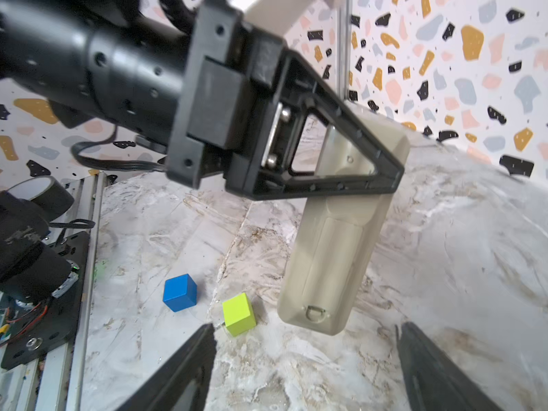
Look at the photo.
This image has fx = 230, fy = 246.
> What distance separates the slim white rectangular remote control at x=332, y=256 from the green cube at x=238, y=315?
187 millimetres.
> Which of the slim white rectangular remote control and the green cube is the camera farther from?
The green cube.
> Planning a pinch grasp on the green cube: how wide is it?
34 millimetres.
